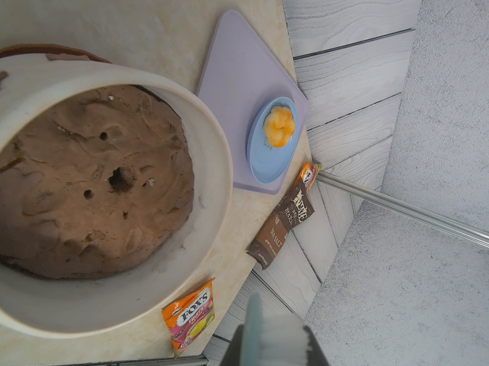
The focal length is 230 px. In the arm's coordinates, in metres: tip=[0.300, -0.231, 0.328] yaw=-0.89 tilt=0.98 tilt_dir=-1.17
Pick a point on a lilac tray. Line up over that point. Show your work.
Lilac tray: pixel (245, 78)
Going straight down, the gripper lands at: (59, 168)
Gap right in the image ≈ 0.342 m
Gap up in the image ≈ -0.030 m (measured parallel to the ground, though from here the point appears above the landing spot)
Image right, in the arm's axes = (cos(yaw), sin(yaw)) = (cos(-0.89), sin(-0.89)) = (0.629, -0.777)
Image up, in the arm's axes = (-sin(yaw), cos(yaw)) = (0.777, 0.629)
Move = gap right × image right + gap up × image up = 0.342 × (0.629, -0.777) + (-0.030) × (0.777, 0.629) = (0.192, -0.285) m
Goal = tip + move = (0.300, -0.231) + (0.192, -0.285) = (0.492, -0.516) m
Length of the move = √(0.192² + (-0.285)²) = 0.344 m
Lined up before the move (within 0.02 m)? 0.344 ≥ 0.02, so no
